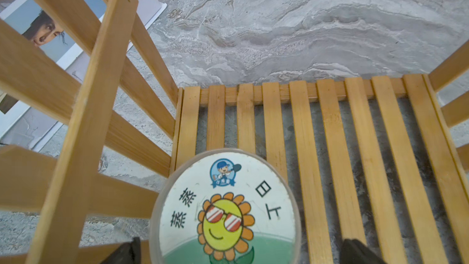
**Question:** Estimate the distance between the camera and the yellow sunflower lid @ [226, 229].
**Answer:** 114 mm.

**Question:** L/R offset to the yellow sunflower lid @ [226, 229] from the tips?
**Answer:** 7 mm left.

